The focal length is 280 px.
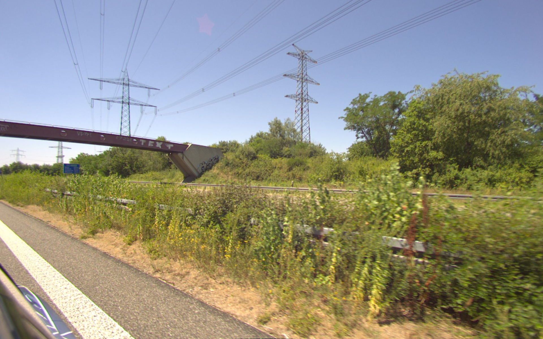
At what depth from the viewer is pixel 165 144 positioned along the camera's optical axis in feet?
136

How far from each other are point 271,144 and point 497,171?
4093 cm

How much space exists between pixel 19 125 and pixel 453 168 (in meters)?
42.4

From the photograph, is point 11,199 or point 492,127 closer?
point 11,199

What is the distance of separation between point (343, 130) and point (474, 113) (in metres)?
21.0

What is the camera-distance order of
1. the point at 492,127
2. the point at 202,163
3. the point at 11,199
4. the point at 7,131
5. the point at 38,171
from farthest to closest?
the point at 202,163 → the point at 7,131 → the point at 492,127 → the point at 38,171 → the point at 11,199

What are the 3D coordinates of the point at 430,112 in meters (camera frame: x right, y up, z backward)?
(16.46, 5.45, -28.38)

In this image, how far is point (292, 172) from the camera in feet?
120

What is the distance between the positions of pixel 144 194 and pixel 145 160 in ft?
229

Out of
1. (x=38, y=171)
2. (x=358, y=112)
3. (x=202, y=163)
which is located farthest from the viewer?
(x=202, y=163)

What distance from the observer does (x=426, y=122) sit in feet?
87.3

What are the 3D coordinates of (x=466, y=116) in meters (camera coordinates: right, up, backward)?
(17.14, 4.37, -24.24)

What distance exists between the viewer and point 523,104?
24132 millimetres

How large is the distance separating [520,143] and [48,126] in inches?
1781

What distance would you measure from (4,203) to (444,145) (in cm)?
3160

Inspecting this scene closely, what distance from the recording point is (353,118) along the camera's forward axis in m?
41.7

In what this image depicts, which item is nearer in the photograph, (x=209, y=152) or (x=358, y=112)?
(x=358, y=112)

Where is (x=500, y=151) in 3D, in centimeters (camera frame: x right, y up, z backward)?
(1872, 130, -2262)

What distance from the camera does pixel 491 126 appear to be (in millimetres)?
24891

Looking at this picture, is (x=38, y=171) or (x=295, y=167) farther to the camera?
(x=295, y=167)

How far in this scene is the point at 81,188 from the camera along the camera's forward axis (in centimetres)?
988

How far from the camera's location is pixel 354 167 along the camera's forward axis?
109ft

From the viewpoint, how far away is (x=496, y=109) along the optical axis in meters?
22.5
